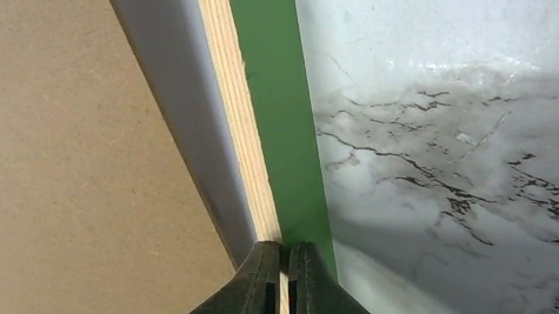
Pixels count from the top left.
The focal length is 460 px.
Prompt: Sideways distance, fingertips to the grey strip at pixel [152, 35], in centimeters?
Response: 4.7 to the left

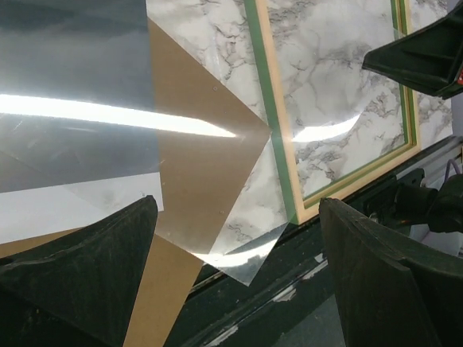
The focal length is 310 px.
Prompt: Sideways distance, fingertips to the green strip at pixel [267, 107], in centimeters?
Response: 2.3 to the right

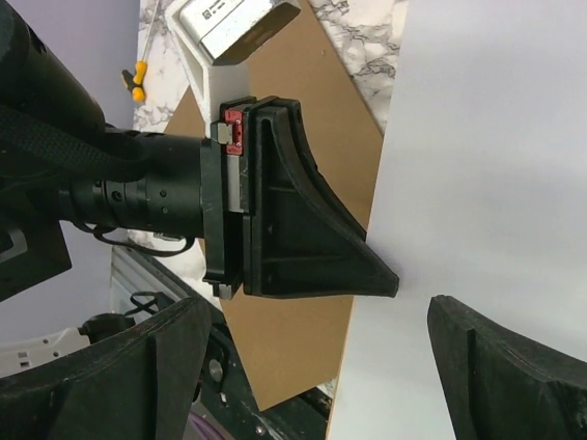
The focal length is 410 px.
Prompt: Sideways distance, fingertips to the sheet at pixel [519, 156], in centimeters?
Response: 10.5 to the right

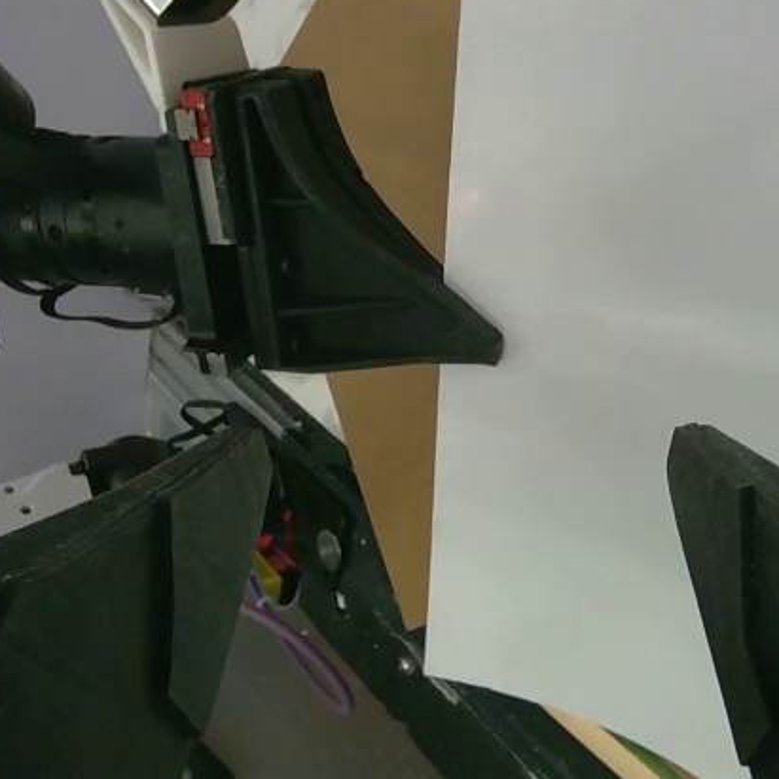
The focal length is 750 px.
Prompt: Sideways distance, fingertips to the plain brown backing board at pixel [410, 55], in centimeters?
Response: 4.3 to the left

